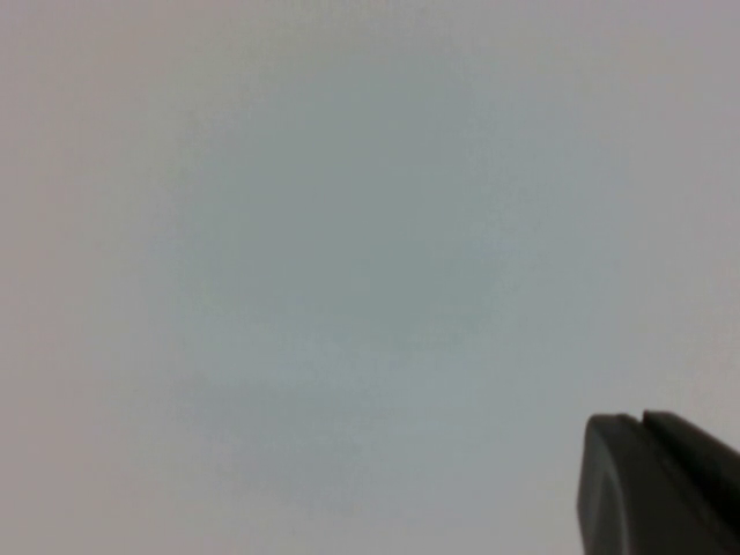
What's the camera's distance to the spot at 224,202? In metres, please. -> 0.270 m
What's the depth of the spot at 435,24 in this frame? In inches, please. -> 10.2 in
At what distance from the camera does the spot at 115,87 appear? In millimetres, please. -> 264 mm
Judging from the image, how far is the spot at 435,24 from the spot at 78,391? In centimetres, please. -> 19.8 cm
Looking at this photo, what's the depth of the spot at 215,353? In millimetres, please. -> 279 mm
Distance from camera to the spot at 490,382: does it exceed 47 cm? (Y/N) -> N
